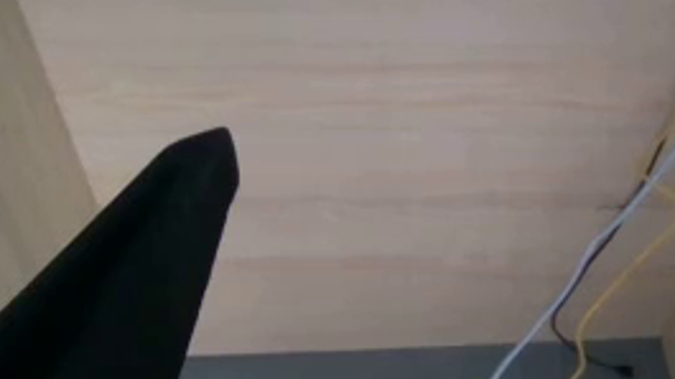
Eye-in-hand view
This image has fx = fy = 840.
<question>If you measured straight from point column 375, row 352 to point column 108, row 156 with a ruler, what would you get, in inches?</question>
<answer>18.8</answer>
<question>Depth to point column 480, row 291, please. Answer in inches.</question>
<answer>44.3</answer>
<question>Distance of point column 255, row 209 from the lens, in inches?</question>
<answer>40.6</answer>
<question>How far off is point column 108, row 156 from whoever took this picture, in inches?</question>
<answer>38.4</answer>
<question>Give me the range from the camera to point column 21, row 125. Answer in inches.</question>
<answer>33.4</answer>
<question>the depth at point column 238, row 253, in inches?</question>
<answer>43.0</answer>
<question>Looking at this photo, what's the depth of point column 375, row 352, in inches?</question>
<answer>48.6</answer>
